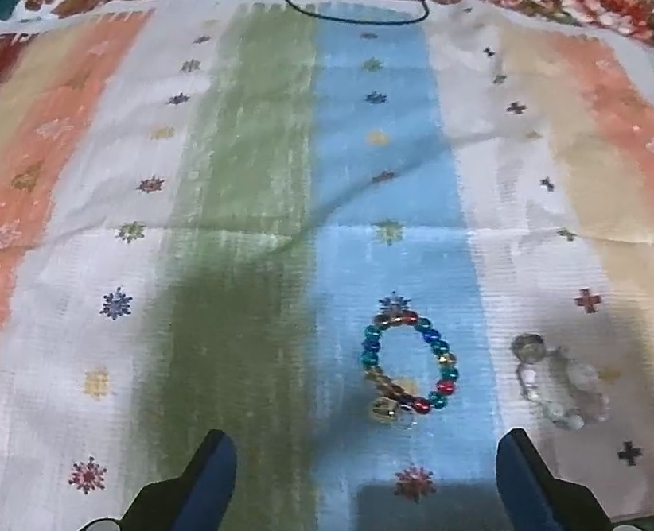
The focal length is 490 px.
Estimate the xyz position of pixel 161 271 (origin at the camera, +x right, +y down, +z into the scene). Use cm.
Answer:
(-11.3, 0.2, 32.1)

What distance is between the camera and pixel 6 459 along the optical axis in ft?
0.769

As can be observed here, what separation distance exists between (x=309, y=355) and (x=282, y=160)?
17.5cm

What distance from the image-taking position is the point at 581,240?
13.71 inches

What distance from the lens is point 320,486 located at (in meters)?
0.241

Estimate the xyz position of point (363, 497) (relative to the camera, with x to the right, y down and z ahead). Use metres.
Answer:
(0.018, 0.123, 0.239)

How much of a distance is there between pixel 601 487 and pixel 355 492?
150 mm

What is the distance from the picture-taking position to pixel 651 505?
22.6cm

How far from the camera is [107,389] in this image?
0.268 metres

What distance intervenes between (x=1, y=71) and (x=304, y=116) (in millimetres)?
433

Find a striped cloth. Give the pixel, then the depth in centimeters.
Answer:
(262, 151), 39.7 centimeters

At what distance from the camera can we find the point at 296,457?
9.85 inches

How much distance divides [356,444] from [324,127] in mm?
273

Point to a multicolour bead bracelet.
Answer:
[449, 385]

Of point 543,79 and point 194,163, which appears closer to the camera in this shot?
point 194,163

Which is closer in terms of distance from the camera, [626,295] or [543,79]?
[626,295]

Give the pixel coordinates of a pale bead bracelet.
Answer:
(564, 385)

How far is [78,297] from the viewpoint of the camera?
30.6 centimetres

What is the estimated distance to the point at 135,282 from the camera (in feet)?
1.034

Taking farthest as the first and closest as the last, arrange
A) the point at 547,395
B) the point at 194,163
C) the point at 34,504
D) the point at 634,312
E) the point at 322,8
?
the point at 322,8 > the point at 194,163 > the point at 634,312 > the point at 547,395 > the point at 34,504
